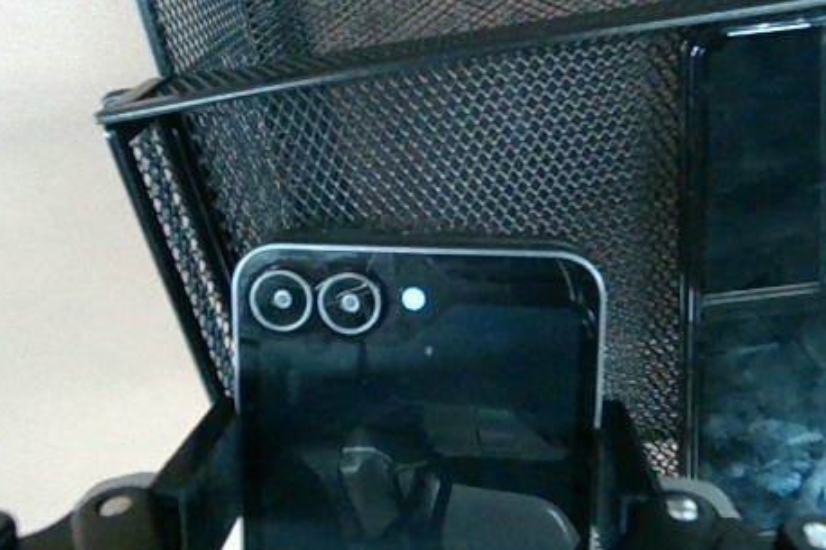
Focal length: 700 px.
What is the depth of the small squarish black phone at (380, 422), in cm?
14.3
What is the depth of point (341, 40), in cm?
27.9
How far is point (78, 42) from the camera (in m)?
0.28
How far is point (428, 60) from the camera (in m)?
0.13
